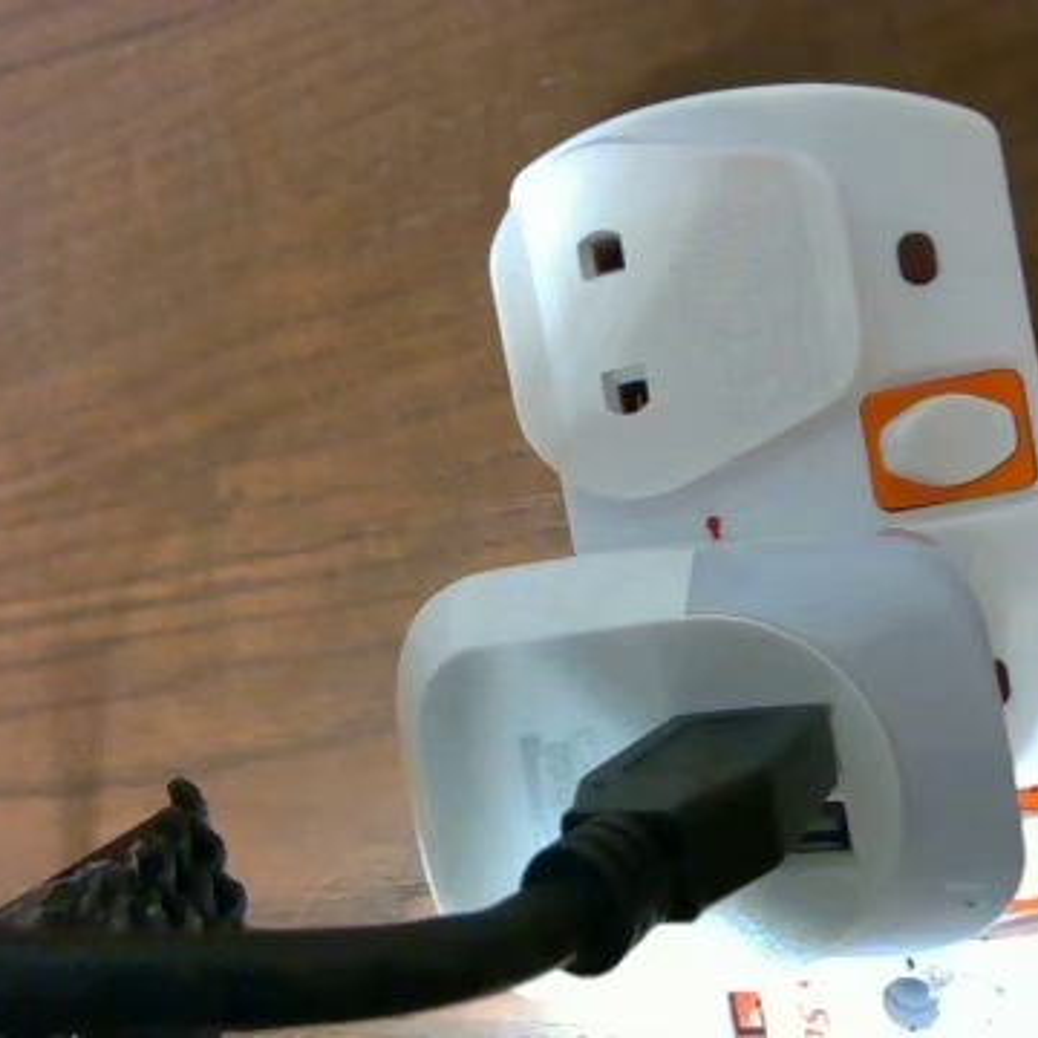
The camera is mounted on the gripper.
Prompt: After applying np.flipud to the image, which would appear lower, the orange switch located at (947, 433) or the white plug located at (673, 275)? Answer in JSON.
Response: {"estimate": "the white plug"}

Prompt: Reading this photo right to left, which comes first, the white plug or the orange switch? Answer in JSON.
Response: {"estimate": "the orange switch"}

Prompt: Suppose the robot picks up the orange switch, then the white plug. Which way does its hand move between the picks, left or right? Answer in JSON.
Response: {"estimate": "left"}

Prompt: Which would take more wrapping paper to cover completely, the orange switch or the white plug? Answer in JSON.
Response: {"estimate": "the white plug"}

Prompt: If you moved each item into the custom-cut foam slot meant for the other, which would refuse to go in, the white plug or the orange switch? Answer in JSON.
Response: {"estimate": "the white plug"}

